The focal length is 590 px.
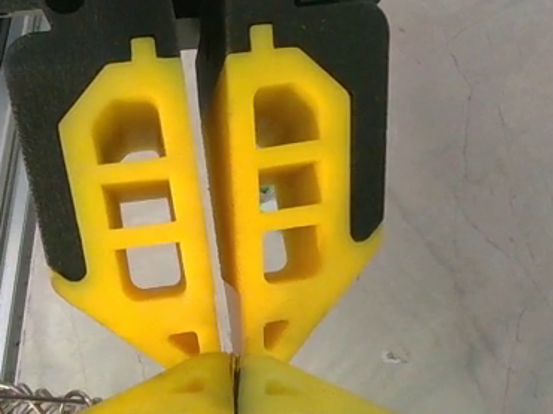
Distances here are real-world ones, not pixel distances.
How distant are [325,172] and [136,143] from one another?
33 millimetres

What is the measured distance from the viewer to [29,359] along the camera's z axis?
9.75 inches

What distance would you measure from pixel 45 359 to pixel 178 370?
189 millimetres

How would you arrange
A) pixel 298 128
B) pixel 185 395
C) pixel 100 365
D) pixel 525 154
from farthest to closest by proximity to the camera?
pixel 525 154 → pixel 100 365 → pixel 298 128 → pixel 185 395

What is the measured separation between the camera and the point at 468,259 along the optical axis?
294 millimetres

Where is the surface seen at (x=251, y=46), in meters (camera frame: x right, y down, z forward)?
(-0.004, -0.025, 0.089)

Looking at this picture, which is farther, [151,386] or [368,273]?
[368,273]

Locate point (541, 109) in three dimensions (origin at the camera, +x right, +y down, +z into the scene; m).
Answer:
(0.149, -0.056, 0.340)

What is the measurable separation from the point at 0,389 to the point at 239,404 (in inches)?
7.81

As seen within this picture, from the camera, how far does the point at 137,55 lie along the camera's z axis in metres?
0.086

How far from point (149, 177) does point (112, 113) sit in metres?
0.012

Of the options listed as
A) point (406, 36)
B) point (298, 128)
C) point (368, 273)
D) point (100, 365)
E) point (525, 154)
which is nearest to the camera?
point (298, 128)

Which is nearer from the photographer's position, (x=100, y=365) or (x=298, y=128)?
(x=298, y=128)

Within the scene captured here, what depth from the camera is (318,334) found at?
26.9cm

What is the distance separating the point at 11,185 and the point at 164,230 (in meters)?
0.222

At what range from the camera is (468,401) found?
0.265 meters

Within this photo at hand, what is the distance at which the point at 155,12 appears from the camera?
0.284 ft

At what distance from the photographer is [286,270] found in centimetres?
10.5

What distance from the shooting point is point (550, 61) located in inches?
14.00

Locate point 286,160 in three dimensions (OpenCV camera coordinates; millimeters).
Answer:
(2, -8, 95)

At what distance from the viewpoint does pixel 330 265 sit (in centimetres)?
10.2

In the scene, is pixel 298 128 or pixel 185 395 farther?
pixel 298 128

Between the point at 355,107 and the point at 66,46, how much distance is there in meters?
0.046
